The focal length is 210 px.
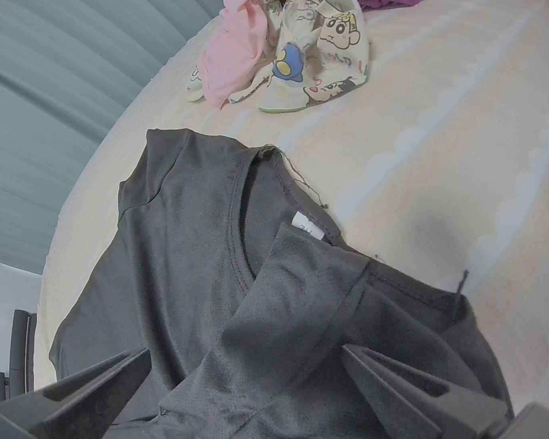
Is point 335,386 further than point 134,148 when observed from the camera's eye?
No

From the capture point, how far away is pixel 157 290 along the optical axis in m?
0.165

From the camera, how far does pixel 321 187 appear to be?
0.141 m

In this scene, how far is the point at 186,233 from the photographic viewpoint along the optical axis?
0.582 ft

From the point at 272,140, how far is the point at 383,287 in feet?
0.474

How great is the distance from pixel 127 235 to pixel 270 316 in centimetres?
21.5

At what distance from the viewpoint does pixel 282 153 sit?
0.169m

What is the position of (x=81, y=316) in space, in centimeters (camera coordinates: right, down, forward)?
(-31.1, 15.1, 22.4)

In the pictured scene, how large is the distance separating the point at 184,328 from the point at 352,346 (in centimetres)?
12.1

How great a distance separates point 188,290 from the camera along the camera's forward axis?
0.491ft

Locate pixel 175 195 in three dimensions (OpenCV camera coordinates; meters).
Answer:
(-0.106, -0.028, 0.209)

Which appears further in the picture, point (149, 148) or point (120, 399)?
point (149, 148)

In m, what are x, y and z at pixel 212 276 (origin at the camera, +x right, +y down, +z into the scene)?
(-0.045, 0.042, 0.144)

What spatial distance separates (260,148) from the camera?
6.40 inches

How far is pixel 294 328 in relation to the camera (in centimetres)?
10.1

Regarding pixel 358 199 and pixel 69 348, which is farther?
pixel 69 348

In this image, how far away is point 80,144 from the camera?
1035 millimetres

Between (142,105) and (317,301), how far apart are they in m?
0.834

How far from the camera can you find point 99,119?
1.026 metres

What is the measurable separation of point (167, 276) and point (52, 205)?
77.78 inches

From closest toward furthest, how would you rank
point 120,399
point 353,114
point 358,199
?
point 120,399
point 358,199
point 353,114

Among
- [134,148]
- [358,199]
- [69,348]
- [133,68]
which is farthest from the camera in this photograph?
[133,68]

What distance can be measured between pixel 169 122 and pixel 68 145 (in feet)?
4.629
